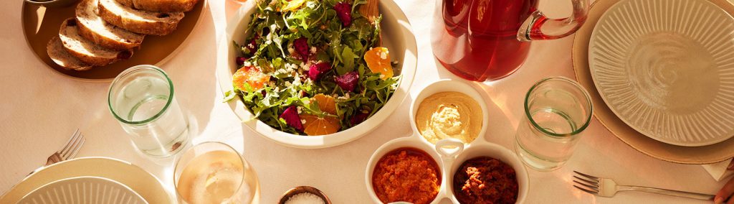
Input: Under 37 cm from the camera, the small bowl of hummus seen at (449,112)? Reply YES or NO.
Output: NO.
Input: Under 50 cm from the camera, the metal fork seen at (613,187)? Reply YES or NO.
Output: NO.
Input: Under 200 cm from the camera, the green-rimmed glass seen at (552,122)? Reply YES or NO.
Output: YES.
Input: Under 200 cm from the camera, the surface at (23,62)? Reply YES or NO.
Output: YES.
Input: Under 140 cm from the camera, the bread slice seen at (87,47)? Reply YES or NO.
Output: YES.
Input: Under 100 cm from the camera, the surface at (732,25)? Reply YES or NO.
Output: YES.
